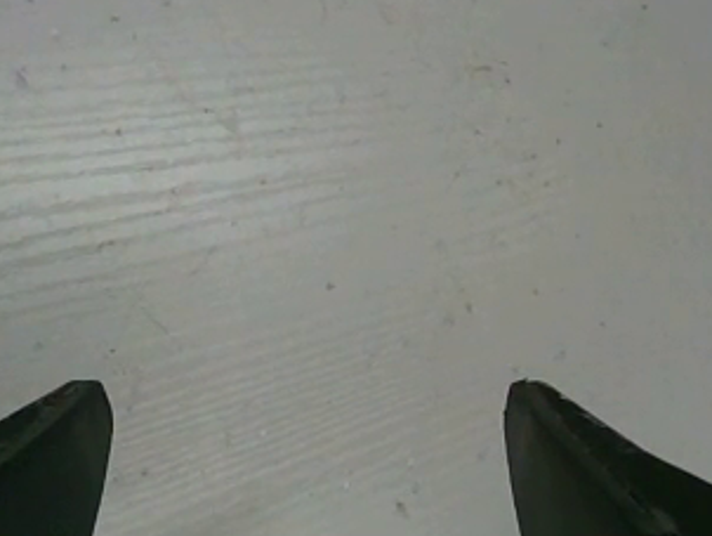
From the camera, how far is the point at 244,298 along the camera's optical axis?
0.730ft

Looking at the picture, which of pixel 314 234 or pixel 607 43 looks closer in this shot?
pixel 314 234

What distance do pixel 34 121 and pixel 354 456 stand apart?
0.365 ft

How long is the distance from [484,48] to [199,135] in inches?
3.78

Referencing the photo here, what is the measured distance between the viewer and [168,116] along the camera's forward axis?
0.219 meters

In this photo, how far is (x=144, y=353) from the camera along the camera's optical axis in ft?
0.684

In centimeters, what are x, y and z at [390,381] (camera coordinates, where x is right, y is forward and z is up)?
(0.9, 24.1, -3.0)

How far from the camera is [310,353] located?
230 mm

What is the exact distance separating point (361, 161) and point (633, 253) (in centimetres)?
10.1

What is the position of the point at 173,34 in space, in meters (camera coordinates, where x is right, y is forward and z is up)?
(-0.044, 0.223, 0.056)

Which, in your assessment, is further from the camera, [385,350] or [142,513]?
[385,350]

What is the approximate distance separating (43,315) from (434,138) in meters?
0.118

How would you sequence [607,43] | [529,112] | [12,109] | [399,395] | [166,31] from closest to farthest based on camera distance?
[12,109], [166,31], [399,395], [529,112], [607,43]

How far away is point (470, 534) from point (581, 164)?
0.385 feet

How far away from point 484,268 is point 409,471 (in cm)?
6.1

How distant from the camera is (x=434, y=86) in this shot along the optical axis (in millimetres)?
261

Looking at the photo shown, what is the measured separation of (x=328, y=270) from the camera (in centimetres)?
23.6

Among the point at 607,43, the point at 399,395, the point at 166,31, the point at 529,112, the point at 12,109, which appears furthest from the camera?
the point at 607,43

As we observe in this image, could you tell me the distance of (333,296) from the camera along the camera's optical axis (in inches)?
9.27

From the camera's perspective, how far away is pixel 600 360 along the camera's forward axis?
0.918 ft

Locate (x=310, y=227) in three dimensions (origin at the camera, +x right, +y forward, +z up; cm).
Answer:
(-1.2, 23.5, 1.0)

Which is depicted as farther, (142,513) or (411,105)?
(411,105)

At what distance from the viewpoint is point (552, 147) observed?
281 millimetres
